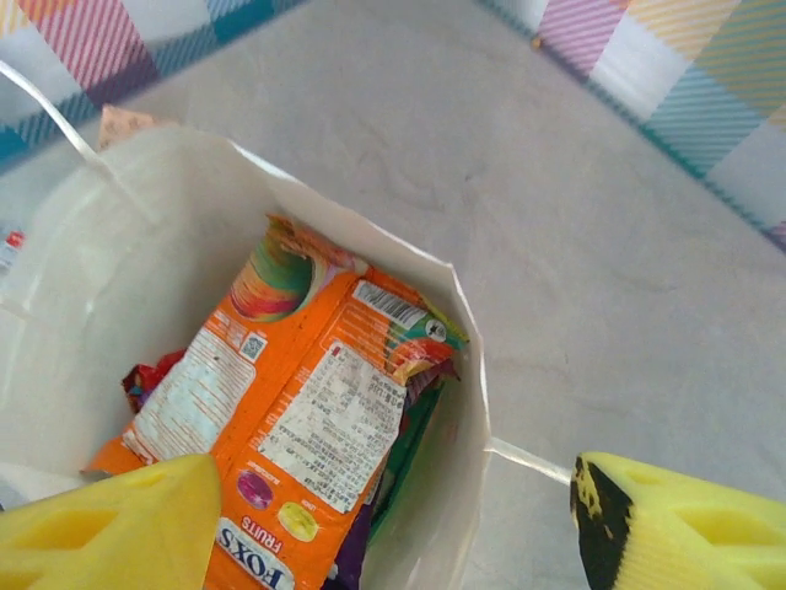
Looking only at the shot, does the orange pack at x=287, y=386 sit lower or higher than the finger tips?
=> Higher.
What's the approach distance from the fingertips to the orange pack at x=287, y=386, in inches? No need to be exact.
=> 4
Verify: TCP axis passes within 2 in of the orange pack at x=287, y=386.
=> No.
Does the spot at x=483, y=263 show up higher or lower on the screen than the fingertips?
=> Higher.
